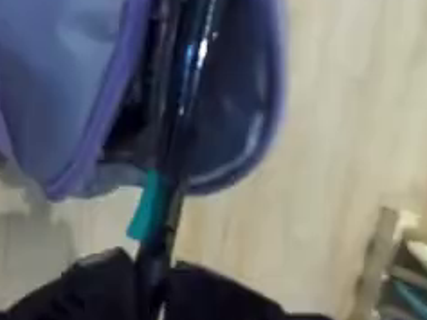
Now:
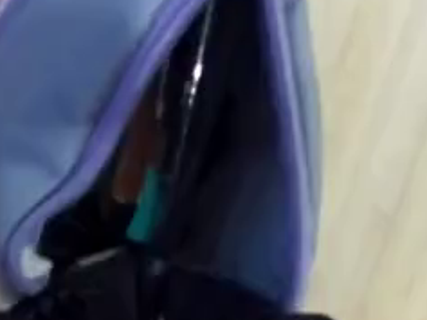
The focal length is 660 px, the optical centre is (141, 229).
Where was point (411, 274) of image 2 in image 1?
[395, 133]
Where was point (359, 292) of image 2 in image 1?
[347, 154]
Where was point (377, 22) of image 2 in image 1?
out of view
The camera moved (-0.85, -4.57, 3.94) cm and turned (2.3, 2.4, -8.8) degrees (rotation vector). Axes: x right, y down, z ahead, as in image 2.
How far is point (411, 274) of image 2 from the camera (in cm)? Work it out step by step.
In image 1: (395, 133)
Lens distortion: small
With the camera's turn undone = (395, 133) rotated by (-2.3, -2.4, 8.8) degrees = (372, 198)
Shift in y = 198 - 274 = -76 px
Pixels from centre = 198 - 229 = -31 px
Depth = (focal length * move down - pixels from centre * move ahead) / shift = (660 * (-4.57) - (-31) * 3.94) / (-76) = (-3016.2 - (-122.14)) / (-76) = -2894.06 / (-76) = 38.1 cm
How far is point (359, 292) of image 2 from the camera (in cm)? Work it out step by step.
In image 1: (347, 154)
Lens distortion: small
With the camera's turn undone = (347, 154) rotated by (-2.3, -2.4, 8.8) degrees = (323, 211)
Shift in y = 211 - 292 = -81 px
Pixels from centre = 211 - 229 = -18 px
Depth = (focal length * move down - pixels from centre * move ahead) / shift = (660 * (-4.57) - (-18) * 3.94) / (-81) = (-3016.2 - (-70.92)) / (-81) = -2945.28 / (-81) = 36.4 cm
